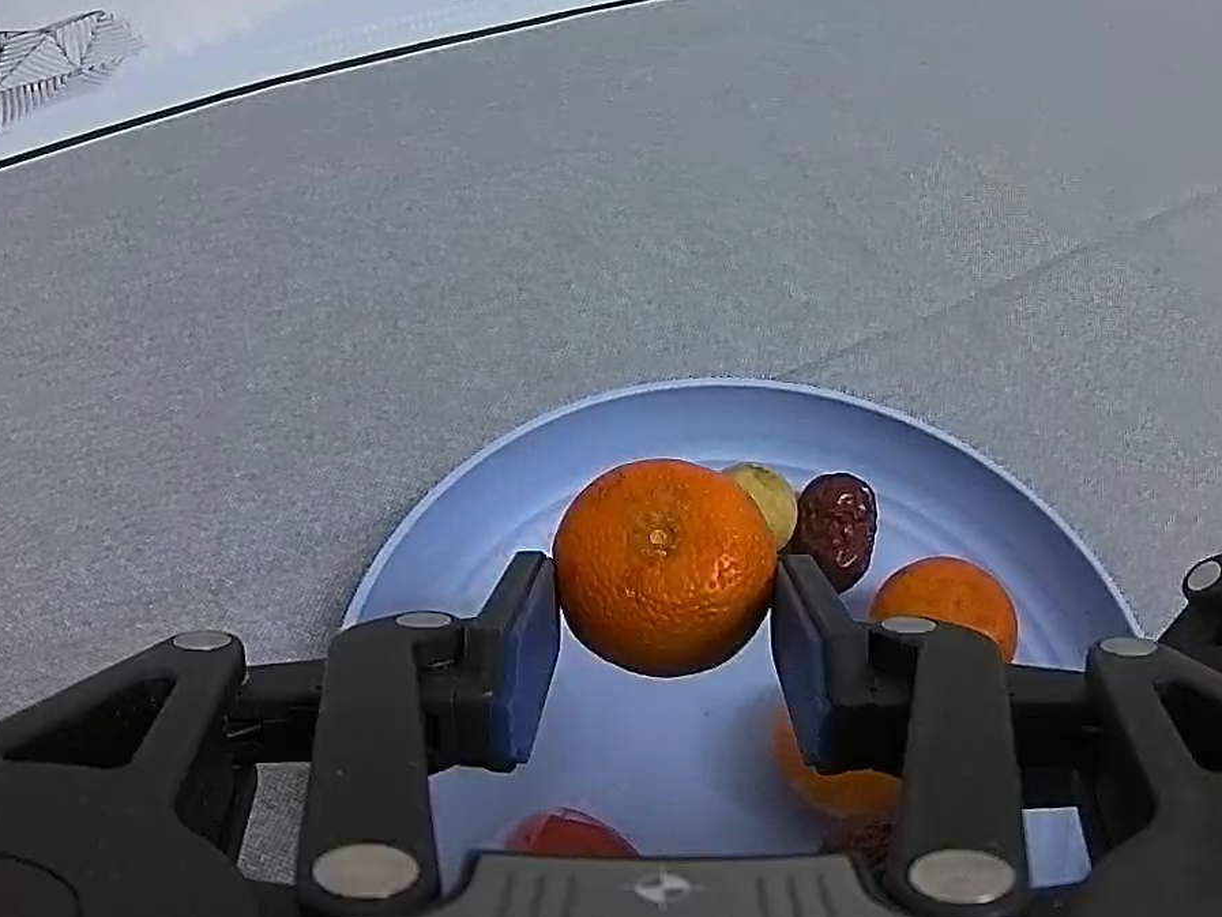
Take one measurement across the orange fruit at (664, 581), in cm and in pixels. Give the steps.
Physical size ≈ 3.4 cm
Endpoints: (664, 459), (664, 675)
Size in the image = 675 − 459 = 216 px
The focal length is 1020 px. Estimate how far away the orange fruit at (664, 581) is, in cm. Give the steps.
Distance from the camera = focal length × physical size / size in the image = 1020 × 3.4 / 216 = 16.1 cm
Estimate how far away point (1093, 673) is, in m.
0.10
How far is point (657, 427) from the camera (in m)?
0.27
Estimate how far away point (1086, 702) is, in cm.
9.4
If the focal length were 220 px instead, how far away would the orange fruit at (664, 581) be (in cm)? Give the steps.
Distance from the camera = focal length × physical size / size in the image = 220 × 3.4 / 216 = 3.5 cm
